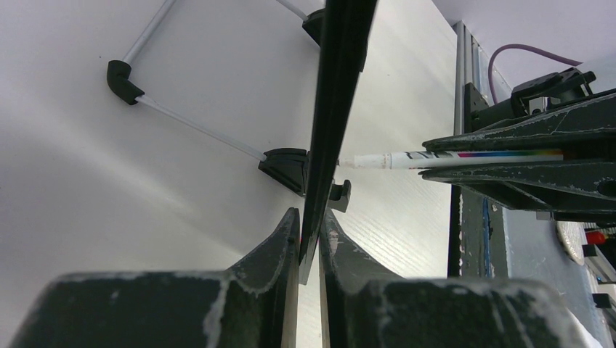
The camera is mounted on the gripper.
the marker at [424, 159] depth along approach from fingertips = 37mm
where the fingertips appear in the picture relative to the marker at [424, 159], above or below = below
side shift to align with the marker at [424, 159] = 65mm to the right
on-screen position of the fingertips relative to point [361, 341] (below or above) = above
